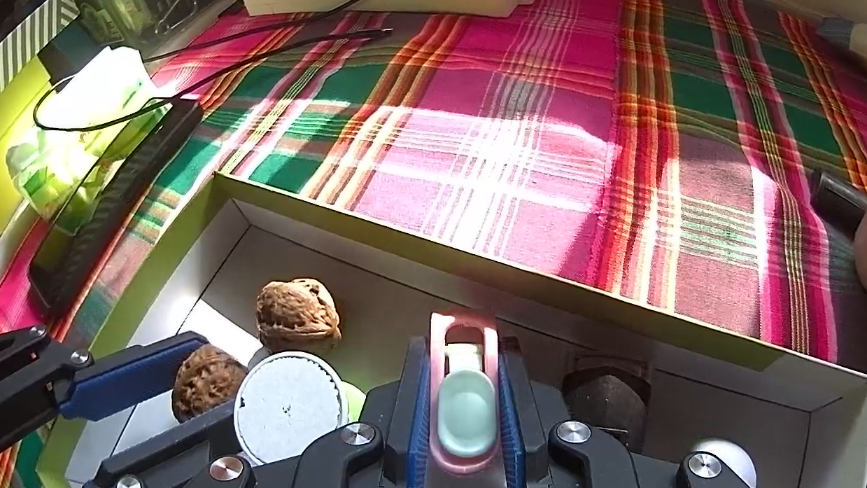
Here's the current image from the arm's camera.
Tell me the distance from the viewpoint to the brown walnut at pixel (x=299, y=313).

12.1 cm.

